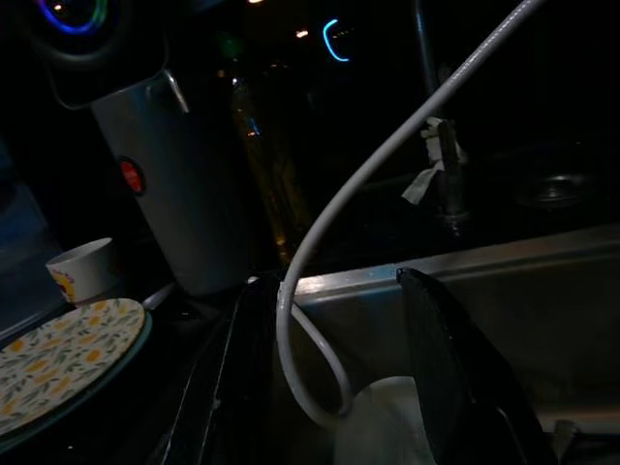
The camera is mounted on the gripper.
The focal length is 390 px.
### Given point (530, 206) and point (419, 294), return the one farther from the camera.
point (530, 206)

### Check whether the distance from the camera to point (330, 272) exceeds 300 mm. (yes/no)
Yes.

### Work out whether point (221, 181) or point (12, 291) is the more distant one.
point (12, 291)

